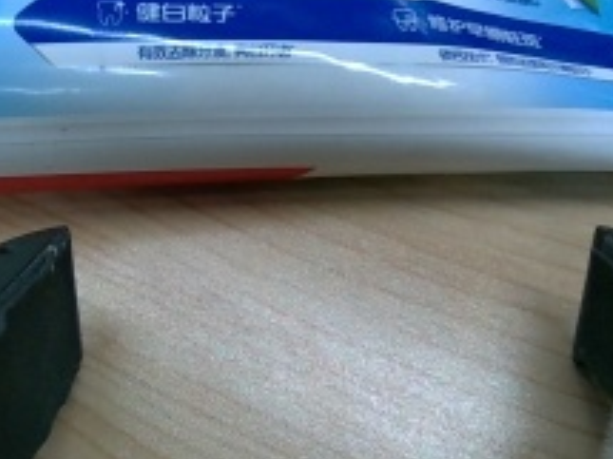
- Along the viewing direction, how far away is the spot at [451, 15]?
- 11.0 cm
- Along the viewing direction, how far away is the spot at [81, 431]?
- 9.7 cm
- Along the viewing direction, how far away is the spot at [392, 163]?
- 10.9 cm
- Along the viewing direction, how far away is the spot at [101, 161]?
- 10.1 cm
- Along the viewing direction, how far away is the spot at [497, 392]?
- 10.3 cm
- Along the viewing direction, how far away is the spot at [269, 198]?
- 11.8 cm
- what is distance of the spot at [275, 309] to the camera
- 10.7 cm
